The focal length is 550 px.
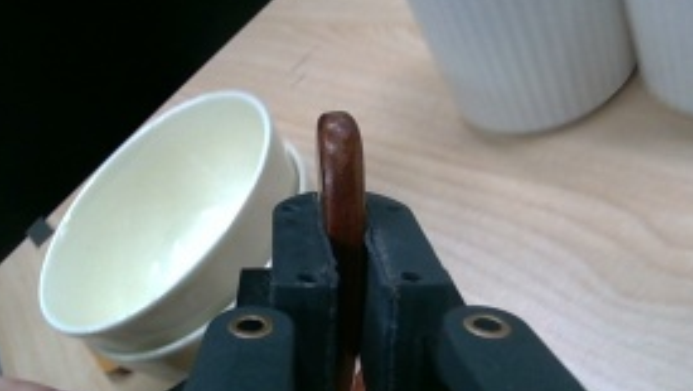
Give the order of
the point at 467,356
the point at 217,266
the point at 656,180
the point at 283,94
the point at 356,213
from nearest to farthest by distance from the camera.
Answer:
the point at 467,356
the point at 356,213
the point at 217,266
the point at 656,180
the point at 283,94

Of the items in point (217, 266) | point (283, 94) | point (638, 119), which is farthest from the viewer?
point (283, 94)

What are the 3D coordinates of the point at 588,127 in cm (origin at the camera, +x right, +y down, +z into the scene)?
(10.6, -3.0, 25.5)

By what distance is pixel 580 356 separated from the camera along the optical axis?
188mm

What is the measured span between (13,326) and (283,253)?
389mm

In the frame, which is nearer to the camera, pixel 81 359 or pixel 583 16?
pixel 583 16

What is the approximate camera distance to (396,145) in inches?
12.25

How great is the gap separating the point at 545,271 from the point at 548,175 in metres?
0.050

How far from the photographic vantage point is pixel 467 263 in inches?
9.24

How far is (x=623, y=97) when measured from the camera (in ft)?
0.843

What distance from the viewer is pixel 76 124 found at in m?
0.894

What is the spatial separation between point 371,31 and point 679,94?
238mm

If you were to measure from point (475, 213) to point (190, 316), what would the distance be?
0.135 m

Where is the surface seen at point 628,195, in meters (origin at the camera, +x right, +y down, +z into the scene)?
(0.108, 0.000, 0.222)

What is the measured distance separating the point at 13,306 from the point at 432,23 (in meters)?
0.375

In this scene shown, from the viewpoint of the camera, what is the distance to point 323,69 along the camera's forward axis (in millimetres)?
416

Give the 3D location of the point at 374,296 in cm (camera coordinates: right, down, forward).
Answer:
(0.4, 1.6, 8.6)

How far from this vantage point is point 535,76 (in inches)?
9.39

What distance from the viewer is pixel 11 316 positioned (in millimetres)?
392

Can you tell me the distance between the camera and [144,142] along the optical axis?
26.2cm

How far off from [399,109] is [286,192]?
0.150 meters

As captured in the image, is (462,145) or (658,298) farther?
(462,145)

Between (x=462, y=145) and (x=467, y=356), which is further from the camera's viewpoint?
(x=462, y=145)
